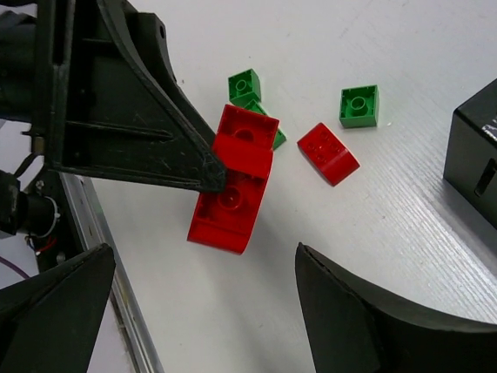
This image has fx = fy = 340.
What advance is still needed to bring the fingertips level with the black box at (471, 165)? (Unit: centimetres) Round it.
8 centimeters
How much reach is still needed along the approach axis to get level with the square green brick at (359, 100)? (Unit: centimetres) Round it.
21 centimeters
Side of the square green brick at (359, 100) with respect to the end effector: left or right?
right
Relative to the gripper, is the black box on the left?
no
